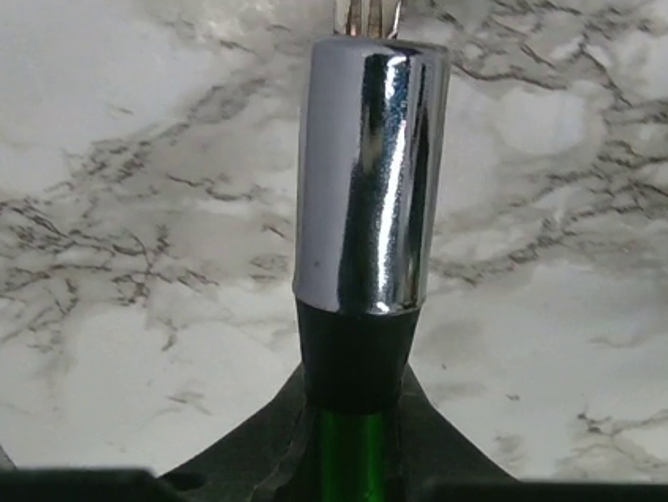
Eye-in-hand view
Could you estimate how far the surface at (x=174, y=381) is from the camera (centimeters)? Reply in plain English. The surface at (x=174, y=381) appears at a camera distance of 25.8 cm.
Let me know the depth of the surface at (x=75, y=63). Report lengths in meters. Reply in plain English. The distance between the lens and the surface at (x=75, y=63) is 0.211 m.
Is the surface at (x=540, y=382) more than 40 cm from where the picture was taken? No.
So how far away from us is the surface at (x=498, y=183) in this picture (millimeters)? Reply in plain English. In camera coordinates, the surface at (x=498, y=183) has a depth of 221 mm.
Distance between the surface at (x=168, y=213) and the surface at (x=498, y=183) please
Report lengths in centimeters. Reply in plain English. The direct distance between the surface at (x=168, y=213) and the surface at (x=498, y=183) works out to 12.0 cm.
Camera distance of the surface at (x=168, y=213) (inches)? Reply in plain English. The surface at (x=168, y=213) is at a depth of 9.1 in.
